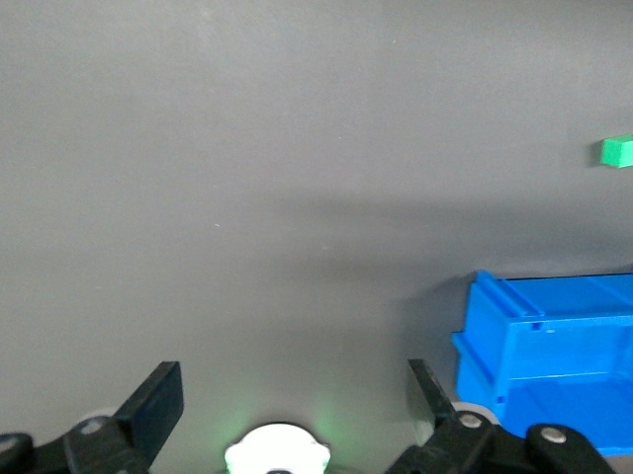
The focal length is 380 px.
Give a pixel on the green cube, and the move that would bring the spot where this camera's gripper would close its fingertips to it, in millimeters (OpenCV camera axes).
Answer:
(617, 151), offset (428, -188, 368)

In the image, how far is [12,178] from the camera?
0.509 metres

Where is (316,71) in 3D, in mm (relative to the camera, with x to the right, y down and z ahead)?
(-5, -218, 490)

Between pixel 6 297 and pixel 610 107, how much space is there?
920mm

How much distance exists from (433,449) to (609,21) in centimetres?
62.9

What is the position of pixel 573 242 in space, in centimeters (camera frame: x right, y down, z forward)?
(40.4, 0.2, 60.5)

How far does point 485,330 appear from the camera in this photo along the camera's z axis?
1.853 feet

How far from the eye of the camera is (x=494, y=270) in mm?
612

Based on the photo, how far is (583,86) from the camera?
20.45 inches

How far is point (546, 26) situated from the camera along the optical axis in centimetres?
48.9

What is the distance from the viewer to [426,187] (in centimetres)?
55.5

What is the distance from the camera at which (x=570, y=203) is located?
581 mm

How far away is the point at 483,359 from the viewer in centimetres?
56.6

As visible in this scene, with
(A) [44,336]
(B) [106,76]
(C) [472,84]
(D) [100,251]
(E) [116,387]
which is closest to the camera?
(B) [106,76]

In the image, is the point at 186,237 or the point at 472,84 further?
the point at 186,237

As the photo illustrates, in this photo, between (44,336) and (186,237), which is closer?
(186,237)

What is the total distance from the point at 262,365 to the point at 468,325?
0.349 m

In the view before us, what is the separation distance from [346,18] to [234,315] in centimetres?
45.0
